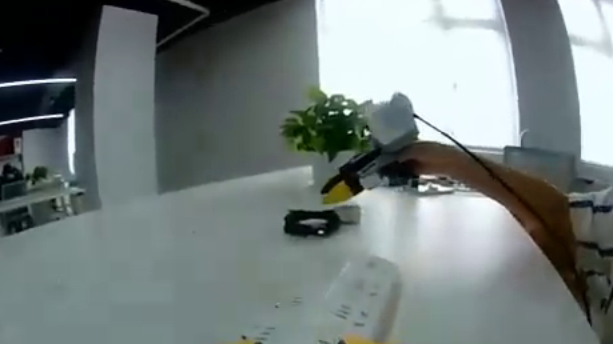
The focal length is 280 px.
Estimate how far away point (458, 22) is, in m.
1.678
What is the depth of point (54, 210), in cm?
224.3
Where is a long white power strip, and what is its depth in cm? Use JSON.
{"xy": [299, 335], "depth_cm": 18.2}
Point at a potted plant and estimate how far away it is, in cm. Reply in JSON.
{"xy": [329, 128], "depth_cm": 90.0}
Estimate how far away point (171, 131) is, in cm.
303.2
